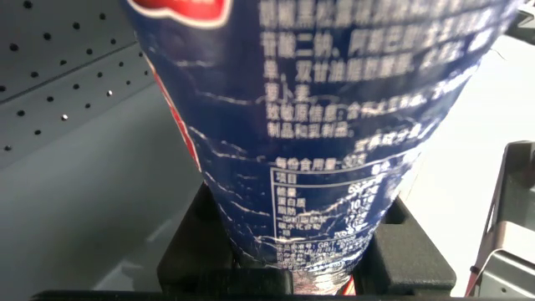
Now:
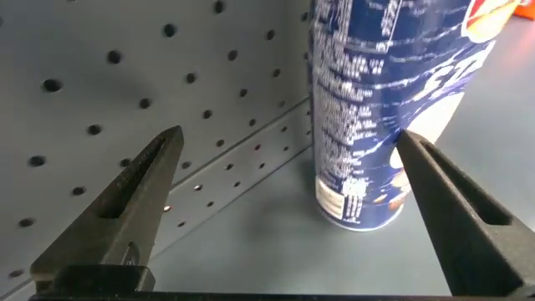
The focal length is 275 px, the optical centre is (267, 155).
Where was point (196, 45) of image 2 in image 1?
out of view
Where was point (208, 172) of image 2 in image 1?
[82, 75]
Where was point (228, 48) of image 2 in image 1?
out of view
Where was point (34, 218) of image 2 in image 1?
out of view
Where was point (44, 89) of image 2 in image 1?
out of view
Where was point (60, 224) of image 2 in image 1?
out of view
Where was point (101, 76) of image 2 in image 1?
out of view
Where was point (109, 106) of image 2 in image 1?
out of view
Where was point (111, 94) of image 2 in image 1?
out of view
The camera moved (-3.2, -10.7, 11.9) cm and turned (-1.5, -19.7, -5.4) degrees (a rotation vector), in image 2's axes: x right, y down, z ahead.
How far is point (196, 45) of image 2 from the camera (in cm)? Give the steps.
Same point in image 1: out of view, so can't triangulate
Depth ≈ 12.6 cm
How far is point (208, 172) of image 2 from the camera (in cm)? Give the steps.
Same point in image 1: (82, 75)
Lens distortion: small
Without the rotation = (82, 75) rotated by (1.5, 19.7, 5.4) degrees = (203, 68)
Parallax in y = 68 − 172 = -104 px
Pixels from centre = 68 − 155 = -87 px
Depth = (focal length × move down − pixels from centre × move ahead) ÷ parallax = (275 × (-10.7) − (-87) × 11.9) ÷ (-104) = (-2942.5 − (-1035.3)) ÷ (-104) = -1907.2 ÷ (-104) = 18.3 cm
